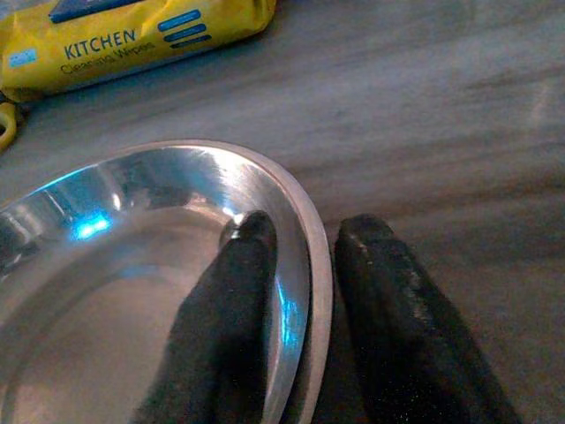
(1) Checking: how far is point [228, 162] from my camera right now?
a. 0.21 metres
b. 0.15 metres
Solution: b
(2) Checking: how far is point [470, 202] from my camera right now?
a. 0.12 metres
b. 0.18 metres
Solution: a
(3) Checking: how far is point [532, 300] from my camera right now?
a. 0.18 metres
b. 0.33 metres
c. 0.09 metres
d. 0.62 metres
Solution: c
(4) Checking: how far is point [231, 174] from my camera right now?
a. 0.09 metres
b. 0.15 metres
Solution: b
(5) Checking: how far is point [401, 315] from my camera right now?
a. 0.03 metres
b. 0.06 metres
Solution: b
